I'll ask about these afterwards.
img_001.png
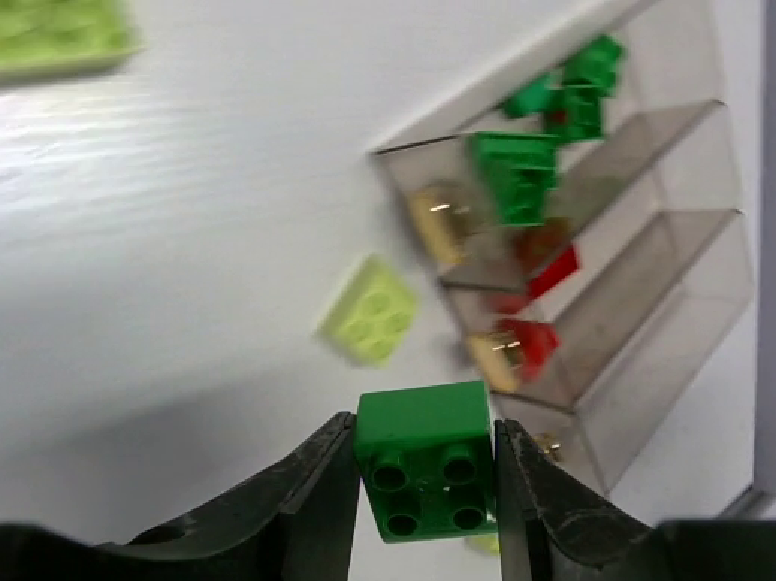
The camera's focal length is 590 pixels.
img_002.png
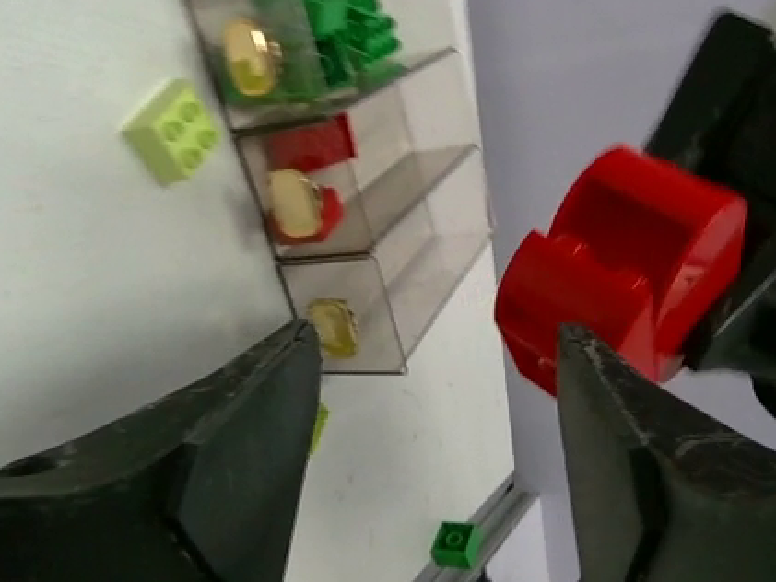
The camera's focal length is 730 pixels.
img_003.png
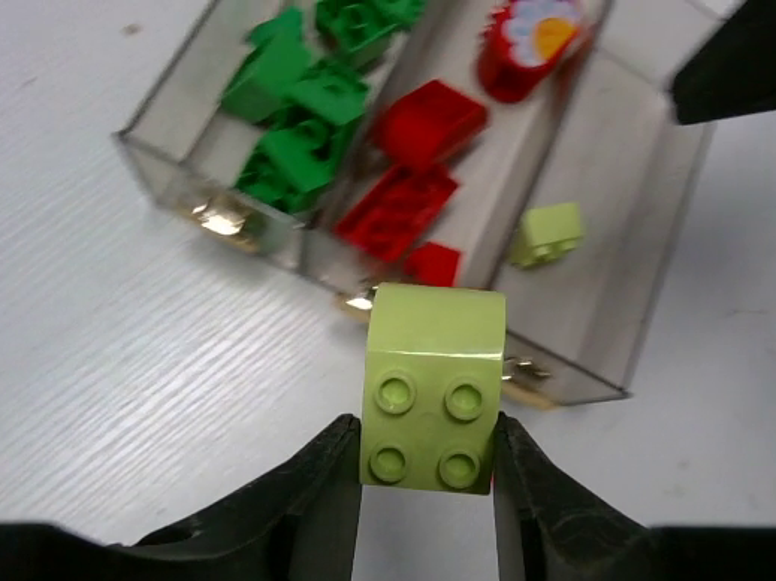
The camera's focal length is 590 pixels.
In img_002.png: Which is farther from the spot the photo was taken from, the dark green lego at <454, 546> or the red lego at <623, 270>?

The dark green lego

